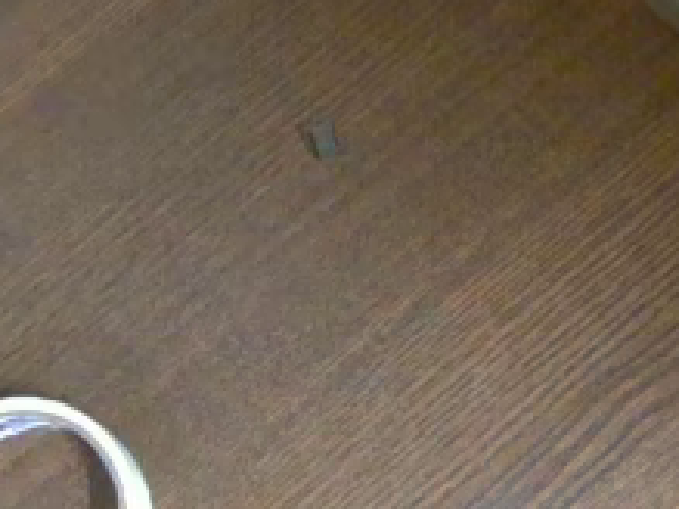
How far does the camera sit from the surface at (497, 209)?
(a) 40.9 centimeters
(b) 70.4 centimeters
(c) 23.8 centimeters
(a)
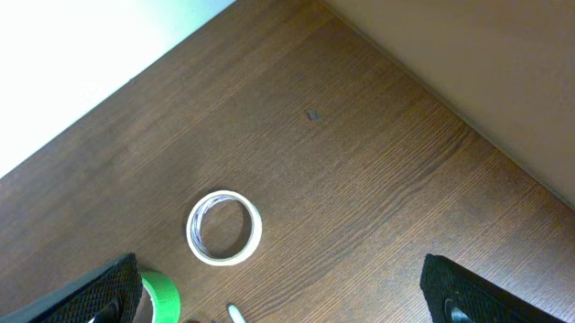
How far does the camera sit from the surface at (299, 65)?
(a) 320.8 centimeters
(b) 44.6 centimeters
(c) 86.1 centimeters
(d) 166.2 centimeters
(b)
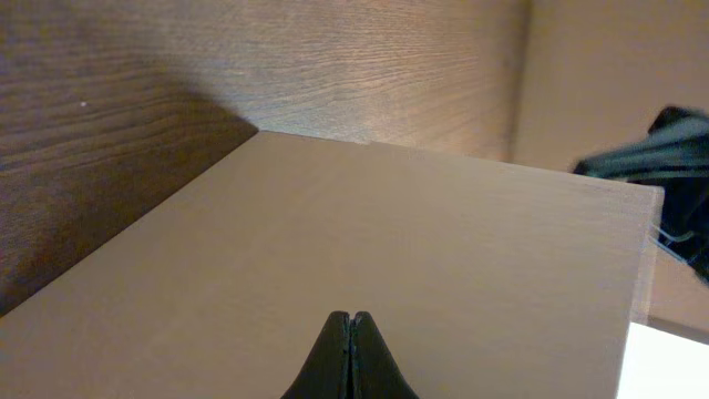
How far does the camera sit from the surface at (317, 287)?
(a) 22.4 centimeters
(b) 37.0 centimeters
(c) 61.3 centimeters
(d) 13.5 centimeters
(d)
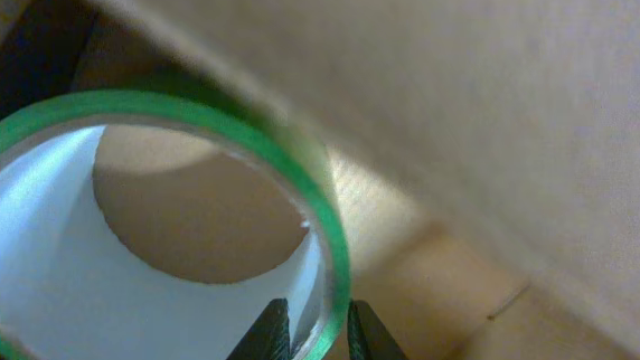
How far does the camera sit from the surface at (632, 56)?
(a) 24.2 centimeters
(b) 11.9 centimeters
(b)
